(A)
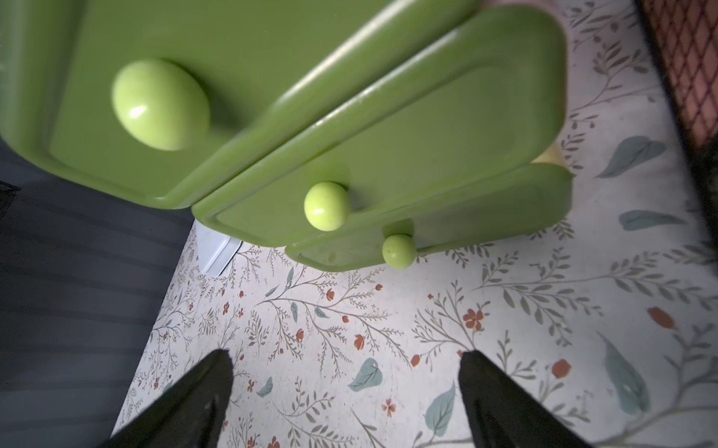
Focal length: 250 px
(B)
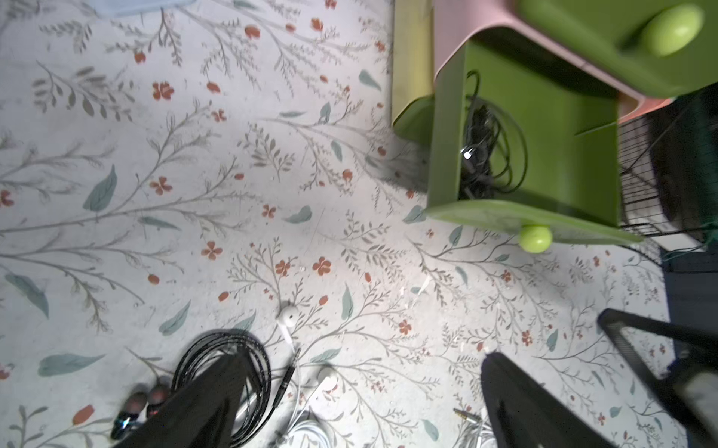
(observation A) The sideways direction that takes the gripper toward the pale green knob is left.
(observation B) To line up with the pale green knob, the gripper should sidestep right.
